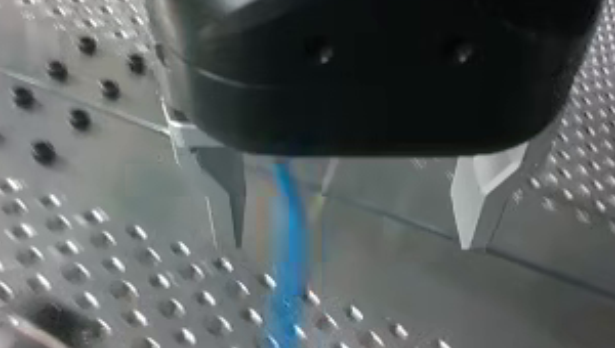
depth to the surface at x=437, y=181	35.0 cm
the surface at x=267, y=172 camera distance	32.0 cm
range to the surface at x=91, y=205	27.5 cm
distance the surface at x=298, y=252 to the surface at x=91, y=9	21.7 cm
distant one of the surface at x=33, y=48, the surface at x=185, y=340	The surface at x=33, y=48
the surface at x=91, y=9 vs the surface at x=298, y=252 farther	The surface at x=91, y=9
